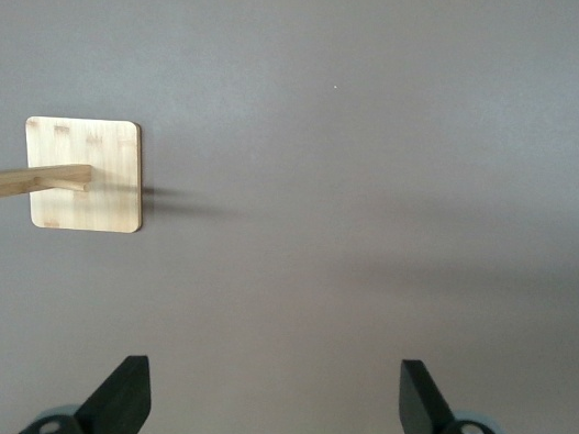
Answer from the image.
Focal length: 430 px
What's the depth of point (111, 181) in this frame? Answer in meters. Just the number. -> 0.617
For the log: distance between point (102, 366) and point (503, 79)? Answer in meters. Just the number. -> 0.737
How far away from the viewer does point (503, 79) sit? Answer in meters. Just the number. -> 0.577
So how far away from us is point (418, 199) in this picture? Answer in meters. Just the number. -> 0.610
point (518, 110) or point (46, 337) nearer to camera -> point (518, 110)
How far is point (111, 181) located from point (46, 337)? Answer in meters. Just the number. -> 0.278
